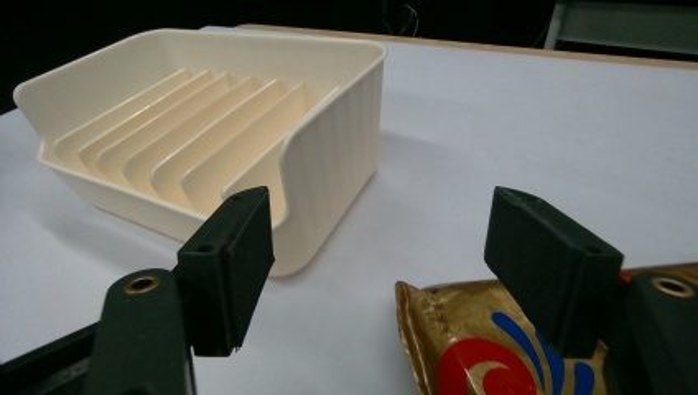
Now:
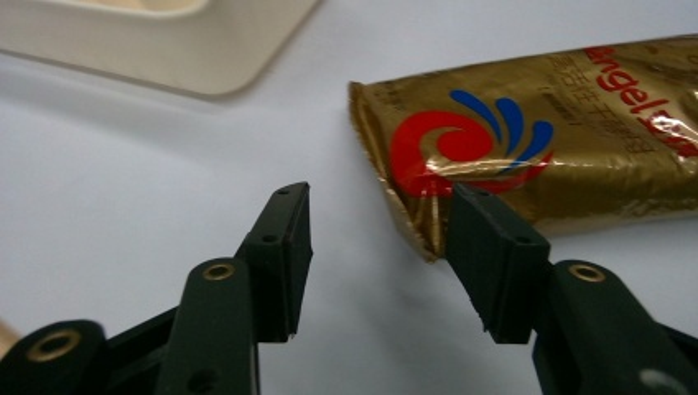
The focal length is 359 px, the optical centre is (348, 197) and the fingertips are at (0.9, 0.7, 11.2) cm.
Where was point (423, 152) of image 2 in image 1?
[470, 389]
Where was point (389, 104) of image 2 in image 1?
[435, 321]
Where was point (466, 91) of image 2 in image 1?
[507, 314]
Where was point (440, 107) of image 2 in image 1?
[483, 334]
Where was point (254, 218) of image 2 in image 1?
out of view
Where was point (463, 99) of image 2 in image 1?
[505, 324]
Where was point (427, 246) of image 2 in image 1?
out of view
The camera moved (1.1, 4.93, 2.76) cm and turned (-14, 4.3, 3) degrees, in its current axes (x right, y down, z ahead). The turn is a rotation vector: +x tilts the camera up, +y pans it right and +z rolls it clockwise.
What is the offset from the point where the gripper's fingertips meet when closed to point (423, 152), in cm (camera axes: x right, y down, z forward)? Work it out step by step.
Same point in image 1: (470, 389)
Lens distortion: small
Corrected for the turn = (470, 389) rotated by (14, -4.3, -3) degrees = (438, 280)
Parallax in y = 280 − 152 = 128 px
Pixels from centre = 280 − 197 = 83 px
Depth = (focal length × move down − pixels from centre × move ahead) / parallax = (359 × 4.93 − 83 × 2.76) / 128 = (1769.87 − 229.08) / 128 = 1540.79 / 128 = 12.0 cm
Right of the camera = (x − centre x) × depth / focal length = (423 − 348) × 12.0 / 359 = 2.5 cm
Down from the camera = (y − centre y) × depth / focal length = (152 − 197) × 12.0 / 359 = -1.5 cm
From the fingertips = (right, down, depth) − fingertips = (2.5, -1.5, 12.0) − (0.9, 0.7, 11.2) = (1.6, -2.2, 0.8) cm
Between the fingers? no
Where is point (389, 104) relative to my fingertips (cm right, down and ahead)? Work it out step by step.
Same point in image 1: (435, 321)
Lens distortion: small
Corrected for the turn = (435, 321) rotated by (14, -4.3, -3) degrees = (407, 224)
Parallax in y = 224 − 104 = 120 px
Pixels from centre = 224 − 197 = 27 px
Depth = (focal length × move down − pixels from centre × move ahead) / parallax = (359 × 4.93 − 27 × 2.76) / 120 = (1769.87 − 74.52) / 120 = 1695.35 / 120 = 14.1 cm
Right of the camera = (x − centre x) × depth / focal length = (389 − 348) × 14.1 / 359 = 1.6 cm
Down from the camera = (y − centre y) × depth / focal length = (104 − 197) × 14.1 / 359 = -3.7 cm
From the fingertips = (right, down, depth) − fingertips = (1.6, -3.7, 14.1) − (0.9, 0.7, 11.2) = (0.7, -4.4, 2.9) cm
Between the fingers? no
